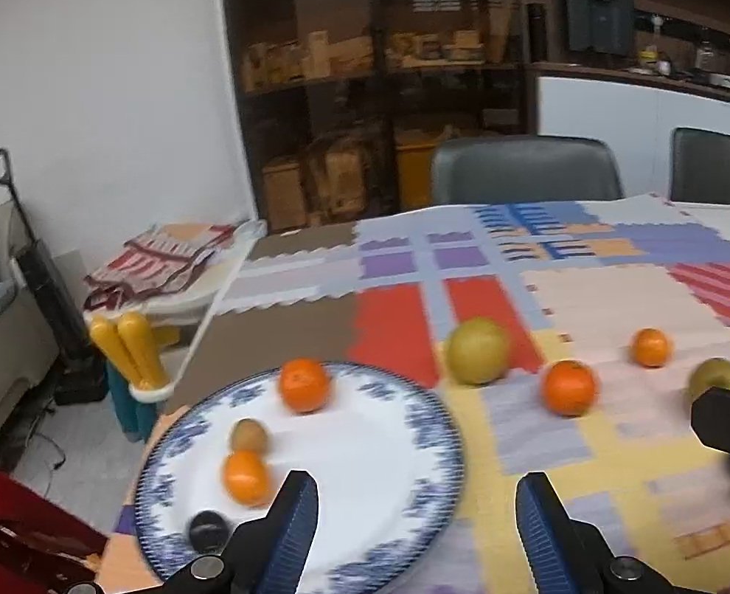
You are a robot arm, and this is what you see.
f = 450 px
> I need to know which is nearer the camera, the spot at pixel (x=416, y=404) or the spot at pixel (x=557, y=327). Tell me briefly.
Looks like the spot at pixel (x=416, y=404).
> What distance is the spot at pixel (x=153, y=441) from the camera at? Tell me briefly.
Approximately 12.4 inches.
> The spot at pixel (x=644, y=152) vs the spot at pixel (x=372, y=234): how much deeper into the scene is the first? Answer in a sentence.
I'd say 18.7 inches.
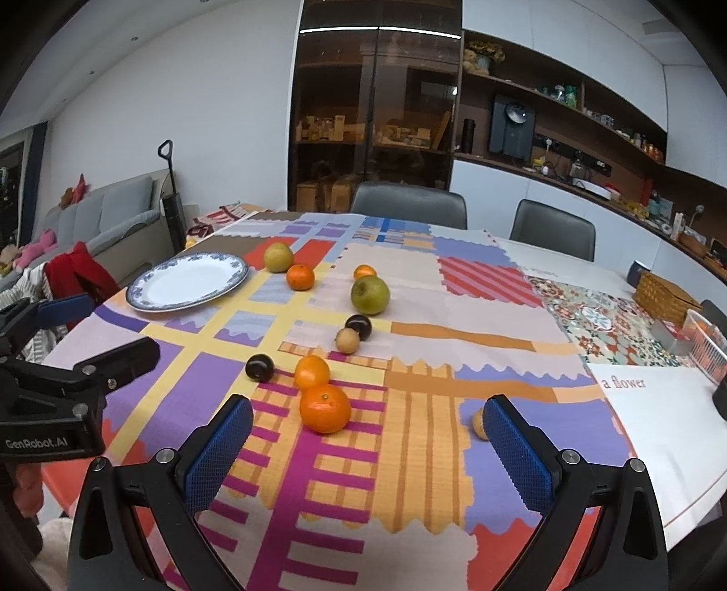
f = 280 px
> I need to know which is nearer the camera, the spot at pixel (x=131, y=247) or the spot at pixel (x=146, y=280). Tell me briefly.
Looks like the spot at pixel (x=146, y=280).
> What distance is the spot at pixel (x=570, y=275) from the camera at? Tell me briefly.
Approximately 23.5 inches.
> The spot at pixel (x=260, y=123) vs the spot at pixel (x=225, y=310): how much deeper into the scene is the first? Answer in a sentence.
I'd say 42.7 inches.
